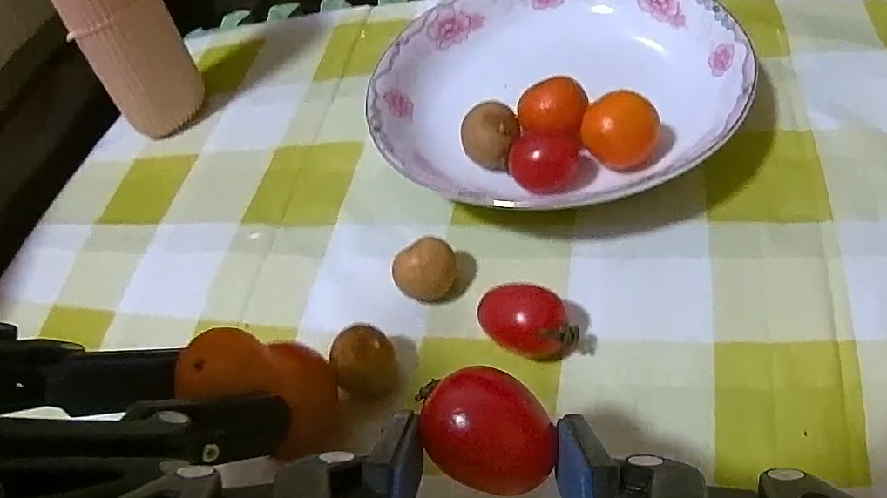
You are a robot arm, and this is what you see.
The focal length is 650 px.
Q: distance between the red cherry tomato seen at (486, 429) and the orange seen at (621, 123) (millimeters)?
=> The estimated distance from the orange seen at (621, 123) to the red cherry tomato seen at (486, 429) is 165 millimeters.
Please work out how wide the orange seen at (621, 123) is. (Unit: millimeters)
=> The orange seen at (621, 123) has a width of 32 millimeters.
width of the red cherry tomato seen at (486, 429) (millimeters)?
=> The real width of the red cherry tomato seen at (486, 429) is roughly 31 millimeters.
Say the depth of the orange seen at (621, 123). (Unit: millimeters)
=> From the viewpoint of this photo, the orange seen at (621, 123) is 256 millimeters away.
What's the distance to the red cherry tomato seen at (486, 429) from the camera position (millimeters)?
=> The estimated depth of the red cherry tomato seen at (486, 429) from the camera is 132 millimeters.
